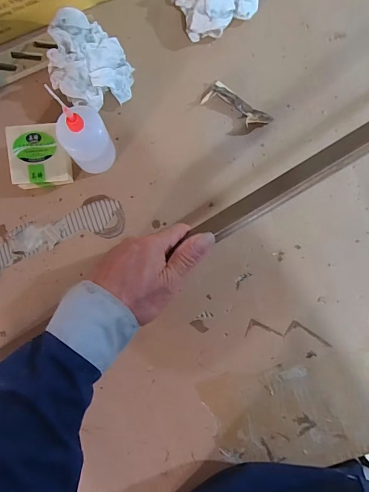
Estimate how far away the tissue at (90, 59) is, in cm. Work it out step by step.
Endpoints: (73, 7), (73, 104)
Real size ≈ 12.6 cm
Size in pixels = 104 - 7 = 97 px
Focal length ≈ 340 px
Depth = focal length * real size / size in pixels = 340 * 12.6 / 97 = 44.2 cm
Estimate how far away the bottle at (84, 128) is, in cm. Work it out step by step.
Endpoints: (47, 84), (87, 172)
Real size ≈ 11.1 cm
Size in pixels = sqrt((87 - 47)^2 + (172 - 84)^2) = 97 px
Depth = focal length * real size / size in pixels = 340 * 11.1 / 97 = 38.9 cm
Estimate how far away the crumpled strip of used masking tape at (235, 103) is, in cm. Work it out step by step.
Endpoints: (205, 90), (269, 123)
Real size ≈ 9.2 cm
Size in pixels = sqrt((269 - 205)^2 + (123 - 90)^2) = 72 px
Depth = focal length * real size / size in pixels = 340 * 9.2 / 72 = 43.4 cm
